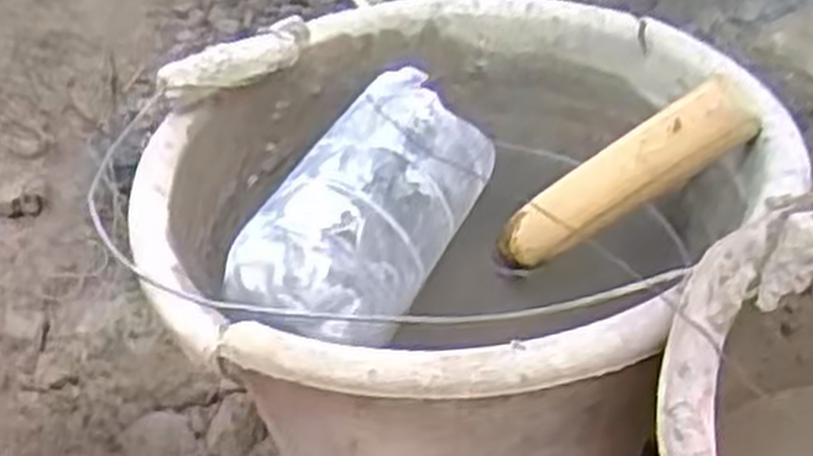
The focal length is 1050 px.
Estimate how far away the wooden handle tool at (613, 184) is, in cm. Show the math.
Edge pixels: (502, 257), (744, 100)
Physical size parallel to the image plane ≈ 13.7 cm
Apparent size = √((744 - 502)² + (257 - 100)²) = 288 px
Distance from the camera = focal length × physical size / apparent size = 1050 × 13.7 / 288 = 49.9 cm
